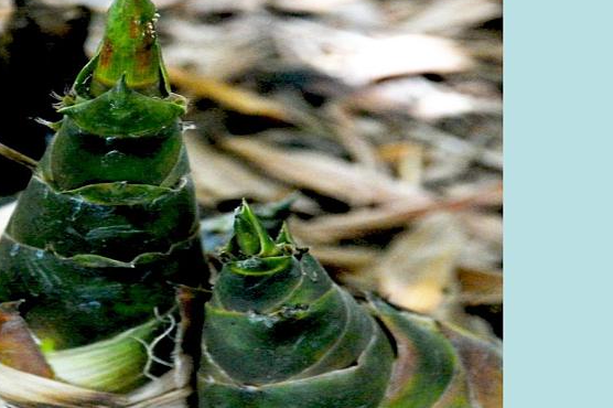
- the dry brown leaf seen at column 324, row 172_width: 1.0 inches
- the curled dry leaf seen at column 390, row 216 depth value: 39.9 inches
